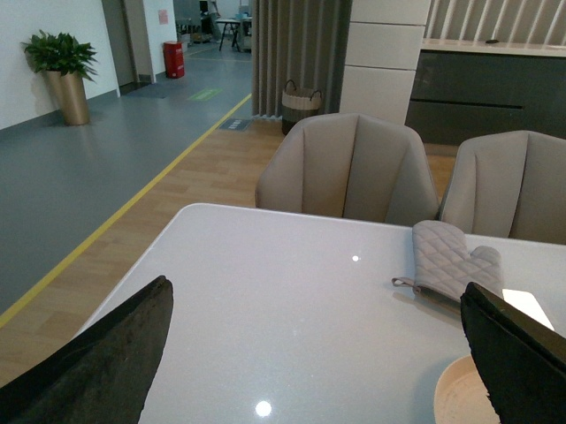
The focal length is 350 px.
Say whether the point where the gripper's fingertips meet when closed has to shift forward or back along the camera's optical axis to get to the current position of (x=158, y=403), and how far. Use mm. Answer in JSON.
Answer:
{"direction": "forward", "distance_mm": 310}

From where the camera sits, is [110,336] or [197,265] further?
[197,265]

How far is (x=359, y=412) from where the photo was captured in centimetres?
40.6

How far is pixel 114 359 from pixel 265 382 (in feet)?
1.34

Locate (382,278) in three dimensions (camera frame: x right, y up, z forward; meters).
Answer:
(0.173, -0.107, 0.613)

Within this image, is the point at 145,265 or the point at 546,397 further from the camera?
the point at 145,265

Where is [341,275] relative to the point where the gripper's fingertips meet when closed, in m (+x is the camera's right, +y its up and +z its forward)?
(0.095, -0.081, 0.519)

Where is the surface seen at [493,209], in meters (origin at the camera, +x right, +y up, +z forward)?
(0.509, 0.017, 0.844)

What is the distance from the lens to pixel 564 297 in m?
0.58

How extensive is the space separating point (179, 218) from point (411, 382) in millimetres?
561

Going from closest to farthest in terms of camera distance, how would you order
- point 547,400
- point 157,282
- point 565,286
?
point 547,400, point 157,282, point 565,286

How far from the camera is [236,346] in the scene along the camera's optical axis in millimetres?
485

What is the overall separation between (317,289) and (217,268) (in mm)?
183

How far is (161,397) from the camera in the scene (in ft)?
1.37

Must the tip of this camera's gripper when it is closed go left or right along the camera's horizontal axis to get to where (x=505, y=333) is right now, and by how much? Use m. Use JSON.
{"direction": "right", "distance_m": 0.043}

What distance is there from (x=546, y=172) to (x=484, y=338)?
0.91 meters

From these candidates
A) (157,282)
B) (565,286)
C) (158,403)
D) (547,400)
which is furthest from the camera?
(565,286)

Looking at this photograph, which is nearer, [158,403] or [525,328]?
[525,328]

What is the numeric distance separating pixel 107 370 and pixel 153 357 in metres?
0.02

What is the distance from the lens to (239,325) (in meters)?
0.52

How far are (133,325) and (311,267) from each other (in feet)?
1.89

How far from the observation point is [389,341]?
49.6 cm

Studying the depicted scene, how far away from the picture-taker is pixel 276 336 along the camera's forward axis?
1.647ft

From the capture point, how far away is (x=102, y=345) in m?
0.07

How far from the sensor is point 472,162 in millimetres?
830

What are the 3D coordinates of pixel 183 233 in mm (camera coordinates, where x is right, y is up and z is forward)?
(-206, -35, 732)

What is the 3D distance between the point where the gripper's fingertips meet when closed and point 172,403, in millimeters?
394
